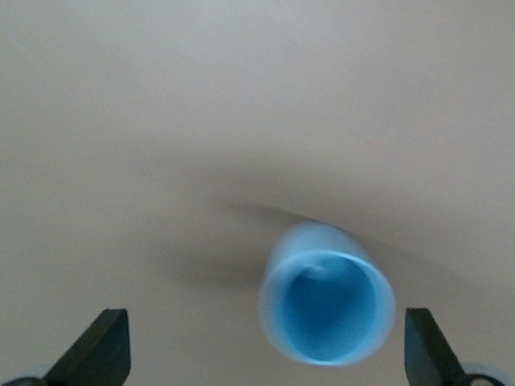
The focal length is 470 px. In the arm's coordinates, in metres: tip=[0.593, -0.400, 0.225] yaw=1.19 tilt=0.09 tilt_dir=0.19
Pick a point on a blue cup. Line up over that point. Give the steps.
Blue cup: at (327, 304)
Where the gripper would land: (272, 169)
Gap right in the picture: about 0.044 m
Gap up in the picture: about -0.112 m
Picture right, in the arm's axes = (cos(yaw), sin(yaw)) = (cos(1.19), sin(1.19)) = (0.372, 0.928)
Picture up, in the arm's axes = (-sin(yaw), cos(yaw)) = (-0.928, 0.372)
Move = gap right * picture right + gap up * picture up = 0.044 * (0.372, 0.928) + (-0.112) * (-0.928, 0.372) = (0.120, -0.001) m
Goal = tip + move = (0.593, -0.400) + (0.120, -0.001) = (0.713, -0.401) m
Length of the move = sqrt(0.120^2 + (-0.001)^2) = 0.120 m
Lined up before the move (within 0.02 m)? 0.120 >= 0.02, so no
